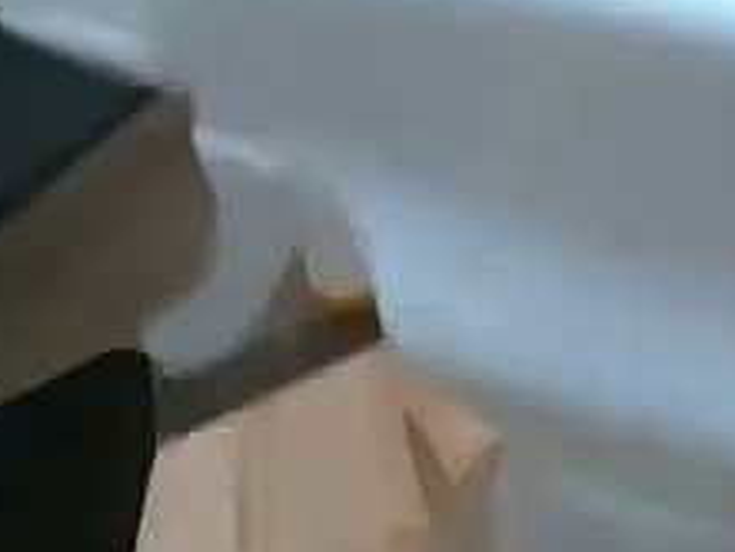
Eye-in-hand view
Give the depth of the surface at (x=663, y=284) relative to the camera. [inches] 2.6in
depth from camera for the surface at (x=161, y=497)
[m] 0.357m
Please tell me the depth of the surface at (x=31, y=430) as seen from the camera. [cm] 8.5cm
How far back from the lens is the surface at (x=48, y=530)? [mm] 83mm
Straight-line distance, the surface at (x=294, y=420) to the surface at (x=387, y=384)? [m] 0.035m
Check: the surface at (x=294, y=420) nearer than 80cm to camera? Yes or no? yes
